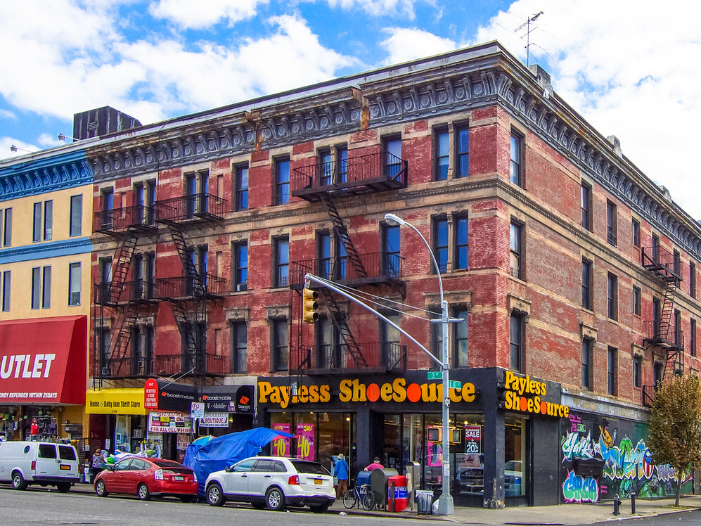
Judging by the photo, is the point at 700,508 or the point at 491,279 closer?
the point at 491,279

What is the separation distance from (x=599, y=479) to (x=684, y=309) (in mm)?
16860

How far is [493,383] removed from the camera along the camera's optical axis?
31.6m

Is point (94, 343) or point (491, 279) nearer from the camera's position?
point (491, 279)

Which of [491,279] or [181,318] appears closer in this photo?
[491,279]

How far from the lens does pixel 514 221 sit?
111 ft

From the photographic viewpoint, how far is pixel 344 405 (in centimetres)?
3462

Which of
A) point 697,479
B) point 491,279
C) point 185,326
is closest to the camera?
point 491,279

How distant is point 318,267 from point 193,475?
32.2 feet

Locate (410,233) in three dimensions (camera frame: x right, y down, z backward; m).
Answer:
(2.21, -1.10, -34.24)

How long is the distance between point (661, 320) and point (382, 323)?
2002 cm

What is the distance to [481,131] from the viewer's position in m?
33.1

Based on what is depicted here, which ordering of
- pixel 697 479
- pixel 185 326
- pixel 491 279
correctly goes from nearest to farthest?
pixel 491 279 → pixel 185 326 → pixel 697 479

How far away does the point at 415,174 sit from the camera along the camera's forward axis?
1350 inches

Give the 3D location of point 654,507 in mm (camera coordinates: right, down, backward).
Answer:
(12355, 9922, -37783)

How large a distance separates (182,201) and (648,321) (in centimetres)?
2395

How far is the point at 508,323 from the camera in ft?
108

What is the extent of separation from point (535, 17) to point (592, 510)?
63.1 ft

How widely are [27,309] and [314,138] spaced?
1770cm

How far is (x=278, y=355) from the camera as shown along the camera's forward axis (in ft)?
122

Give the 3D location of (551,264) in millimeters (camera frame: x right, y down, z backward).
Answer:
(7914, 43, -36617)

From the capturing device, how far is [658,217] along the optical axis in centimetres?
4926

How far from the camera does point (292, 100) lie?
122 feet
